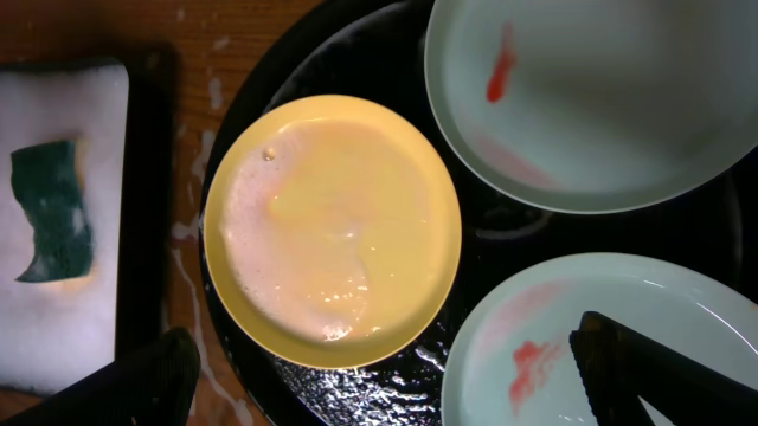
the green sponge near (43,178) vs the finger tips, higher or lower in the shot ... higher
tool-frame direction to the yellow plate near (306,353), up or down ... down
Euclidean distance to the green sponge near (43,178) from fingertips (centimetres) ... 35
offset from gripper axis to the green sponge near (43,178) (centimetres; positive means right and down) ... (-27, 3)
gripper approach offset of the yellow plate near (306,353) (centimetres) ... 13
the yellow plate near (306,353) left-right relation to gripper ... left
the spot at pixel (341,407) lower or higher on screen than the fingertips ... lower
